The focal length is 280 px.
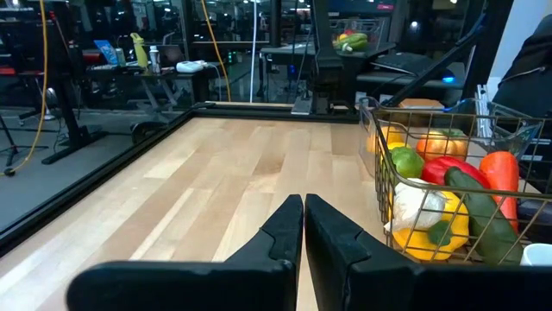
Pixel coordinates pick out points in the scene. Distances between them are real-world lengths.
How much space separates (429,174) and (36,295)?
447mm

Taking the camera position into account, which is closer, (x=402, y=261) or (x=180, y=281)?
(x=180, y=281)

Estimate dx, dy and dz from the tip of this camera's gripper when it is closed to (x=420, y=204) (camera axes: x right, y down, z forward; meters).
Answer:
(0.126, 0.025, 0.157)

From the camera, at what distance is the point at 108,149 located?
2.45 m

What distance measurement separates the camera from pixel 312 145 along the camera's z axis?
1.931ft

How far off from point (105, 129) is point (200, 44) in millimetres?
1308

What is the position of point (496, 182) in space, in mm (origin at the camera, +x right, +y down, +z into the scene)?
(263, 29, 333)

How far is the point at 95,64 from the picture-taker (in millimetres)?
1943

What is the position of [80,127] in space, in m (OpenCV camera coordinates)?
(-1.866, -0.292, 2.607)

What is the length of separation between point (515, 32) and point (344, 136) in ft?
4.67

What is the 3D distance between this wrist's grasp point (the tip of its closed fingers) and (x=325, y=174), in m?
0.37

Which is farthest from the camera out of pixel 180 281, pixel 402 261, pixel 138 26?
pixel 138 26

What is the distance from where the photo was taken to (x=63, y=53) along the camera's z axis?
5.663 feet

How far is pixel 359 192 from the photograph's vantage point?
1.395 ft

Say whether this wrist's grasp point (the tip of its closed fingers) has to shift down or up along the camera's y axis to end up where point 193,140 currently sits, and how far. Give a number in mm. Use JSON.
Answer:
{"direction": "up", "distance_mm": 59}

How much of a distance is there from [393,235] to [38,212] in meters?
0.44

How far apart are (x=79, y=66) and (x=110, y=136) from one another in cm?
106.5

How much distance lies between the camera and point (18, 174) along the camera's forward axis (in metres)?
2.07

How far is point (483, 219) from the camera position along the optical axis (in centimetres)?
27.1

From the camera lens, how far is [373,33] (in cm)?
113.9

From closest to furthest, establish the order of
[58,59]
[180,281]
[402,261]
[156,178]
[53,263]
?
[180,281] < [402,261] < [53,263] < [156,178] < [58,59]

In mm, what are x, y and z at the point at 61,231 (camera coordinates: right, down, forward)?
(-268, 91, 341)

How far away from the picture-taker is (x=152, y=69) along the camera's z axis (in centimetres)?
191.6

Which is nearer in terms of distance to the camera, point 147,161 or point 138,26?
point 147,161

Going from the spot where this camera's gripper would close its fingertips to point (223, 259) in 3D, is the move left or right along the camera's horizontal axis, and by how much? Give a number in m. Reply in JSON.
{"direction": "left", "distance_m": 0.068}

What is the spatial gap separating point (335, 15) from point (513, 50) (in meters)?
1.03

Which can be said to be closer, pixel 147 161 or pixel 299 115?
pixel 147 161
